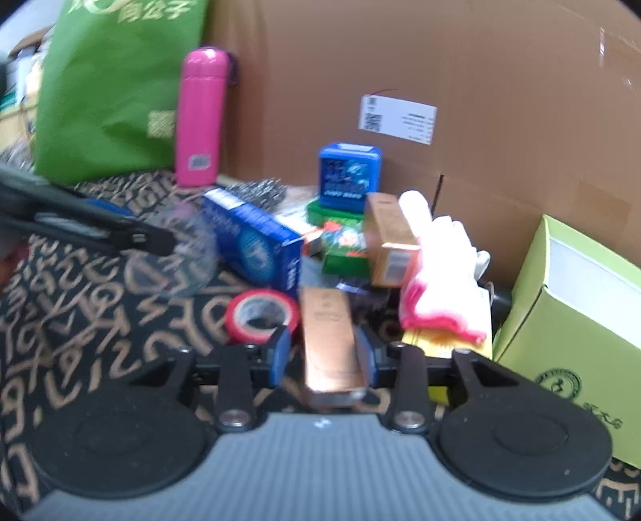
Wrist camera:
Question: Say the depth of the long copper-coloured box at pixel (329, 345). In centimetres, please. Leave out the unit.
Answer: 14.9

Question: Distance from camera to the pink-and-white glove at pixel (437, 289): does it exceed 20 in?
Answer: nope

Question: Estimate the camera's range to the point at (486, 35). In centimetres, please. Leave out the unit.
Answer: 18.5

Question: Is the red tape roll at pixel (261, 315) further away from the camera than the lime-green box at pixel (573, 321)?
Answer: yep

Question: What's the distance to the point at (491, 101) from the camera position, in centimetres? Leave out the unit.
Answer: 21.7

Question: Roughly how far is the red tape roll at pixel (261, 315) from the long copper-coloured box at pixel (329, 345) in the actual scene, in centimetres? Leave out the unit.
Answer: 6.8

